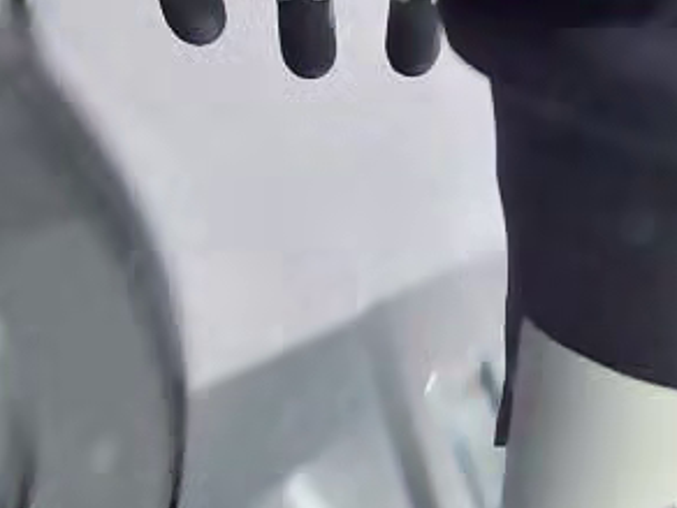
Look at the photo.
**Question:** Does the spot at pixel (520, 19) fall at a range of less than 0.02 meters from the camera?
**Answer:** No.

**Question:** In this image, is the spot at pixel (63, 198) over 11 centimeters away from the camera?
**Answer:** Yes.

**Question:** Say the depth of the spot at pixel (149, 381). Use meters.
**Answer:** About 0.227 meters.

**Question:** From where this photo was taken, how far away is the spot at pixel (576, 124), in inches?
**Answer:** About 2.2 inches.

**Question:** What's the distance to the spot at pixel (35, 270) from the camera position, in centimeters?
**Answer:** About 19.2 centimeters.

